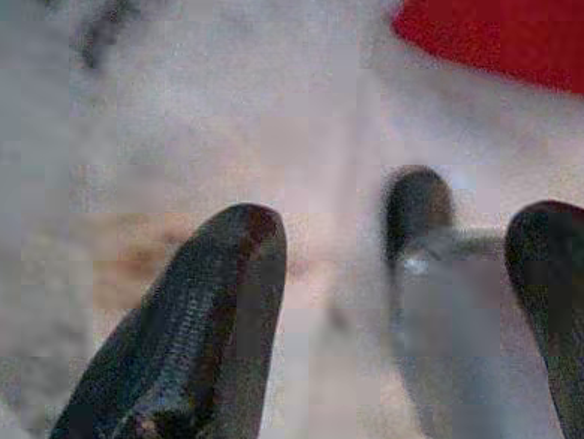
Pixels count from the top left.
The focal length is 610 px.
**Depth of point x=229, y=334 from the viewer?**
About 6.7 centimetres

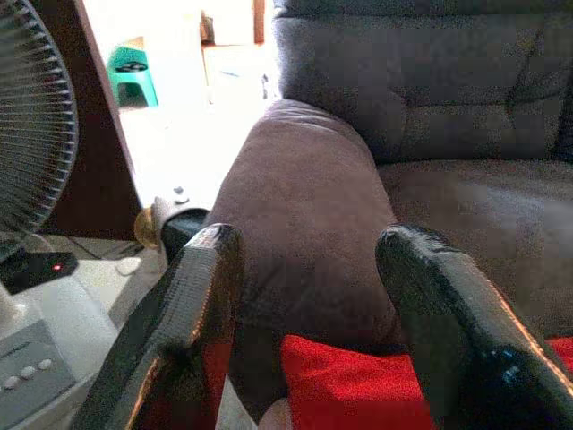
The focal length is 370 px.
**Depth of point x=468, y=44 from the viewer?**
About 77.1 centimetres

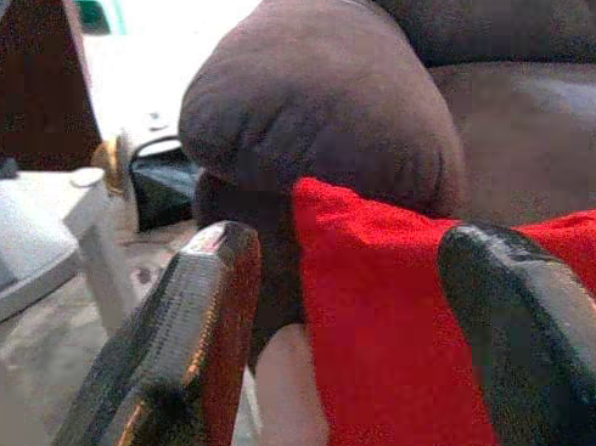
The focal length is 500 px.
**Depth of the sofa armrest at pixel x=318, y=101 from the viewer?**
About 39.2 centimetres

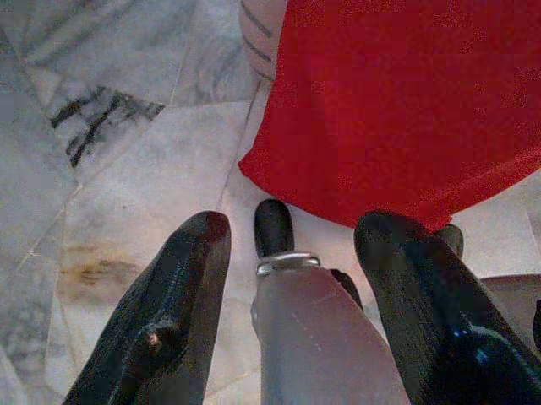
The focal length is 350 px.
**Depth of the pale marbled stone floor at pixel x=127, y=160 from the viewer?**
About 62.6 centimetres

